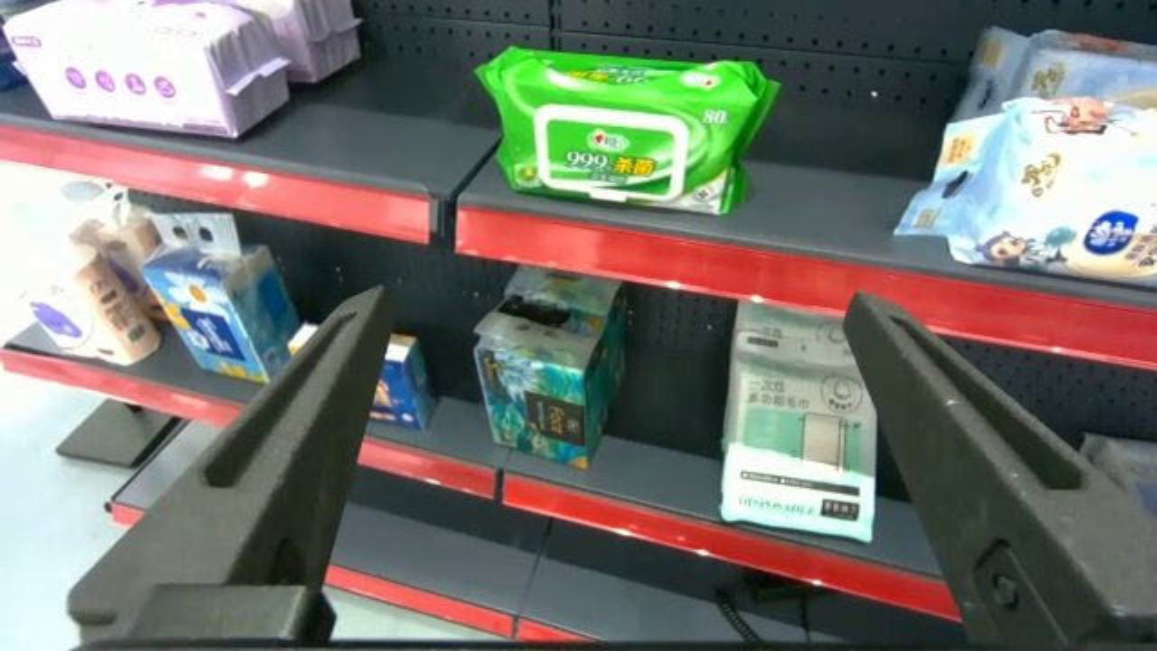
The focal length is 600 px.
Checking the green wipes pack @ (628, 129) against the teal box @ (223, 295), the farther from the camera turns out to be the teal box.
The physical width of the green wipes pack @ (628, 129) comes out to one hundred six millimetres.
In real life, the green wipes pack @ (628, 129) is about one hundred eighty-four millimetres long.
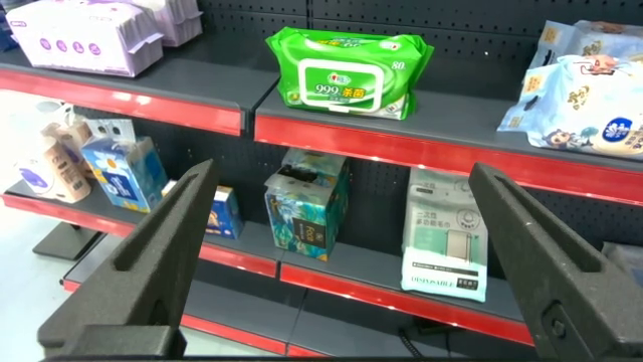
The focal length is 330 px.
Checking the teal box @ (126, 165) against the green wipes pack @ (352, 73), the farther from the camera turns out to be the teal box.
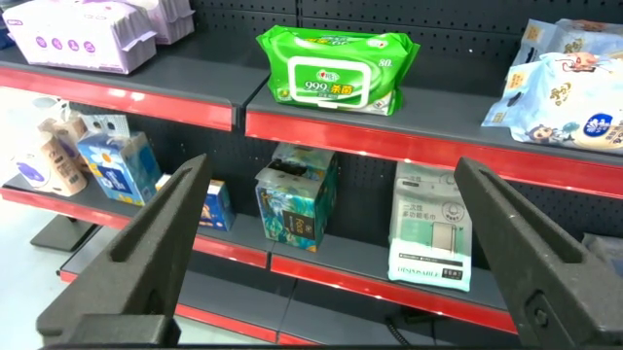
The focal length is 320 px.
Checking the teal box @ (118, 156) against the green wipes pack @ (338, 69), the farther from the camera turns out to be the teal box.
